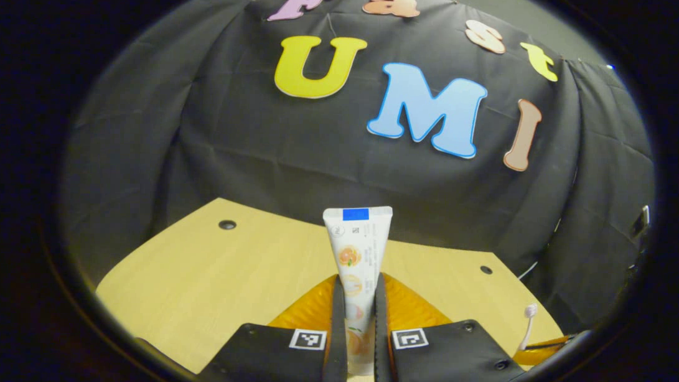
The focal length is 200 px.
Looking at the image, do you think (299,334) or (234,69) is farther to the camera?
(234,69)

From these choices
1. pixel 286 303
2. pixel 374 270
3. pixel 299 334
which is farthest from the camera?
pixel 286 303

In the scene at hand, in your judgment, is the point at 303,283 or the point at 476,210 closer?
the point at 303,283

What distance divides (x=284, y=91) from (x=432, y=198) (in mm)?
658

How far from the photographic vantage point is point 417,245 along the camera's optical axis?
0.717 meters

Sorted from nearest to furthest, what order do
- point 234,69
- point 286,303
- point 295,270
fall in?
point 286,303 < point 295,270 < point 234,69

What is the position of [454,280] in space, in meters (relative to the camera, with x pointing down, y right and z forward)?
(0.331, 0.367, 0.506)

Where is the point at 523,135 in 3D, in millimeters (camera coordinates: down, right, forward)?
(-259, 707, 495)

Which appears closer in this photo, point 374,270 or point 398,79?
point 374,270

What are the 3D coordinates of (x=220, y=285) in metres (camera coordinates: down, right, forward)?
(0.231, -0.269, 0.334)

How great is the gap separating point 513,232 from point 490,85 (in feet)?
2.240

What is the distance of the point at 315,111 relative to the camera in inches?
23.64

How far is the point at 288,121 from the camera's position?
0.624 metres

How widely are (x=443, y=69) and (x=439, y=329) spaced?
29.59 inches

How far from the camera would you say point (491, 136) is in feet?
1.749

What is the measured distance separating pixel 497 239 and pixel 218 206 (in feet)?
3.815

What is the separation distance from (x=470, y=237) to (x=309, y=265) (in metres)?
0.636

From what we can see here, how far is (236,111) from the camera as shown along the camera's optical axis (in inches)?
24.74

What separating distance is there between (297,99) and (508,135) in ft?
2.560

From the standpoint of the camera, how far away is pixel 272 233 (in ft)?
1.989

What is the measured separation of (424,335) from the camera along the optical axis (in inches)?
2.22

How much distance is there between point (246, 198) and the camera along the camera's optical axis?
2.382 ft

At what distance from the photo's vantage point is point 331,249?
1.935 feet
